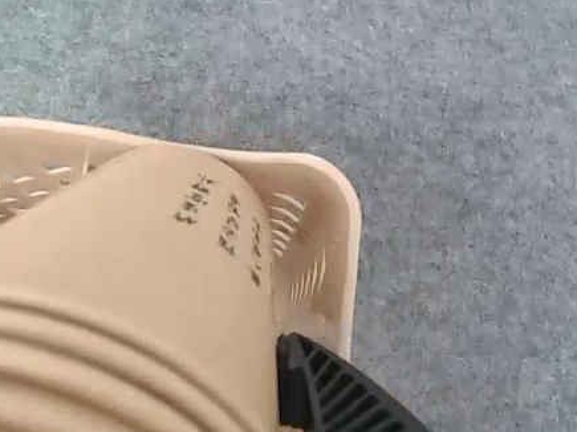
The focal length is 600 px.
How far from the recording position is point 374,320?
30.6 centimetres

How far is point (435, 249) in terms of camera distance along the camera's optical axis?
31.9cm

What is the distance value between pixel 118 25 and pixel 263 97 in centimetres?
8.6

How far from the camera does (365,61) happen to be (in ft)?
1.126

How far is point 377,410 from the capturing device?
101mm

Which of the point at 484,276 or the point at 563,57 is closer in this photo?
the point at 484,276

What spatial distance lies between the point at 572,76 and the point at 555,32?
2.9 centimetres

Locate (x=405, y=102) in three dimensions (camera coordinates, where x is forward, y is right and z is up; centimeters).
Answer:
(34.0, 6.6, 6.4)

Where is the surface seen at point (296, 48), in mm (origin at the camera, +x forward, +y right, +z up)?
(341, 5, 94)

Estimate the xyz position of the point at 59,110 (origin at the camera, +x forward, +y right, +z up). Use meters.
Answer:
(0.319, -0.118, 0.054)

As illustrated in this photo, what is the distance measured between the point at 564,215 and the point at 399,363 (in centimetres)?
12.8

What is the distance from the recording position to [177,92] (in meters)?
0.328

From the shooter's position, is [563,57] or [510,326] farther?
[563,57]

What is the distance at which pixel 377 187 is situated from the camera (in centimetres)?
32.5

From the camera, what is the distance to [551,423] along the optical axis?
300 millimetres

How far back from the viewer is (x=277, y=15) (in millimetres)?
346

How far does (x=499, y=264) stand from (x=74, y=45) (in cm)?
25.5

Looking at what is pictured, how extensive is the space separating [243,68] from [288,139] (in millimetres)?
47

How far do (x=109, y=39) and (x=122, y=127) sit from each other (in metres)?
0.051

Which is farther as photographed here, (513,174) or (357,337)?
(513,174)

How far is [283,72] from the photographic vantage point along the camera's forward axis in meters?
0.337
